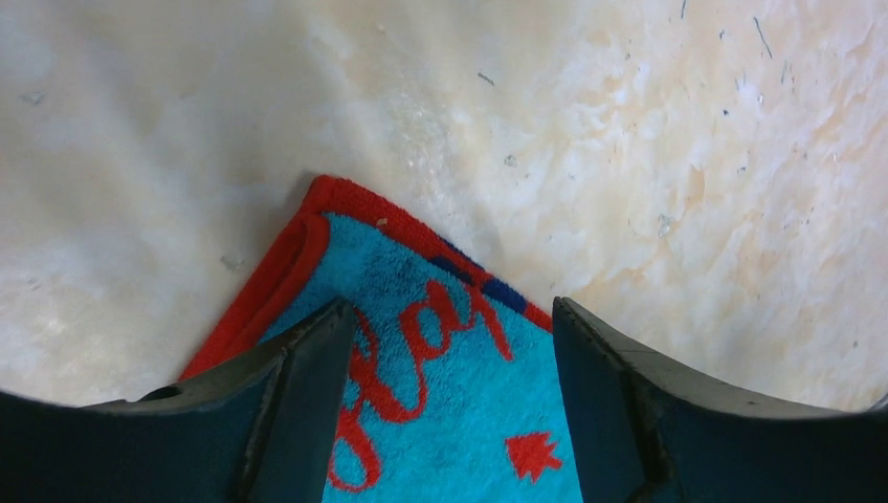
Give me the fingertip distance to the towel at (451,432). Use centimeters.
Roughly 6.0 cm.
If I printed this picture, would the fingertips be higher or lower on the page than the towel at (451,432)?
Higher.
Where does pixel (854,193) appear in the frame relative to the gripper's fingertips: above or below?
Above.
